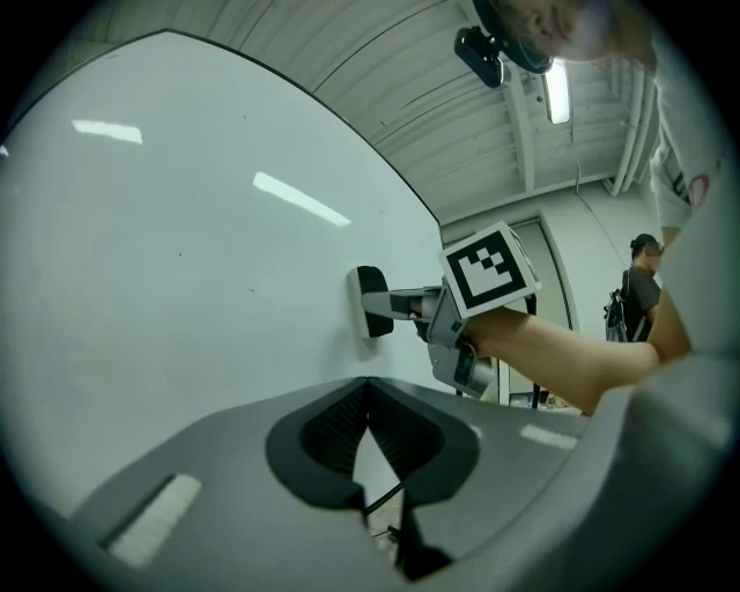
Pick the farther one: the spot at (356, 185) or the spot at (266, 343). The spot at (356, 185)
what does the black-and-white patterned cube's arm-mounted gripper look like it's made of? it looks like it's made of grey plastic.
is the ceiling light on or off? it's on
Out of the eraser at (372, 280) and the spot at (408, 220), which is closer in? The eraser at (372, 280)
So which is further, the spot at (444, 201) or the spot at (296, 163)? The spot at (444, 201)
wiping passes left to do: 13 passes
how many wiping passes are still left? there are 13 passes left.
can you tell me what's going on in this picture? someone is using a hand-held gripper with a marker cube on it to hold an eraser against a big whiteboard, while another person stands in the background.
